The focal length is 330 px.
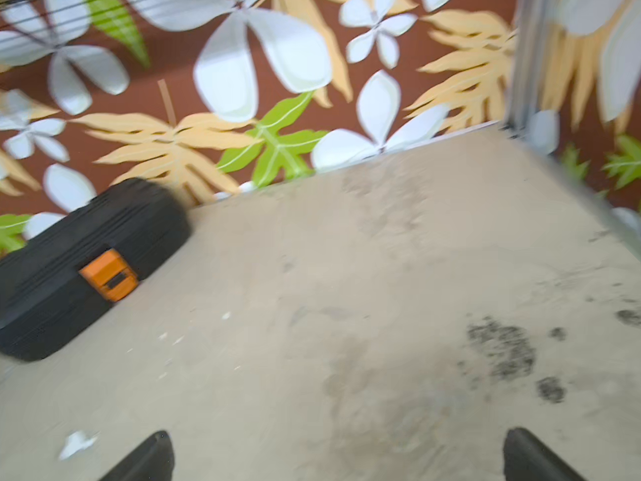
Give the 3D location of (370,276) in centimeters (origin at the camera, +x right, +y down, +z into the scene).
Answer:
(5.5, 3.6, 36.0)

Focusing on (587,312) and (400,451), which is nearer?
(400,451)

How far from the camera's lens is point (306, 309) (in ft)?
1.140

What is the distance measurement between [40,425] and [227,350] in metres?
0.188

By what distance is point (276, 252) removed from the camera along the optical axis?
424 millimetres

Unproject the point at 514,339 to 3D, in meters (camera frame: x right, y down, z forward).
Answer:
(0.164, 0.078, 0.270)

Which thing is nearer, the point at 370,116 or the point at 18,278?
the point at 18,278

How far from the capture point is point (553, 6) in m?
0.433

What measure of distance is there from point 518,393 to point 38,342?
1.557ft

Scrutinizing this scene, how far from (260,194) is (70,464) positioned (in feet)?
1.194

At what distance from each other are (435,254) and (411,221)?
61 mm

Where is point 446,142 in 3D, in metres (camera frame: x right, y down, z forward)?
(0.191, -0.136, 0.502)

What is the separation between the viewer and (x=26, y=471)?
0.980 ft

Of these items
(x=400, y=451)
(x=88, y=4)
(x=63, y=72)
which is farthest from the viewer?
(x=63, y=72)

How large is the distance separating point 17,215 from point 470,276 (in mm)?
696

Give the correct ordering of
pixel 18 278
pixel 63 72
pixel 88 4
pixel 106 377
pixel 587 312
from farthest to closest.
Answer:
1. pixel 63 72
2. pixel 88 4
3. pixel 18 278
4. pixel 106 377
5. pixel 587 312

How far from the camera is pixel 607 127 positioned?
0.386m

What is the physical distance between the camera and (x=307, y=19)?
1.453 feet

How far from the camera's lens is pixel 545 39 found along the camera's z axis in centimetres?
45.5

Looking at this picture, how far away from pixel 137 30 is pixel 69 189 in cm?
26.7

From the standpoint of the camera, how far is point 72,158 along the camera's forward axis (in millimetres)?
529

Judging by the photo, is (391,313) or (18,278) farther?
(18,278)

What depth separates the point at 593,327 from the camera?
0.261 metres
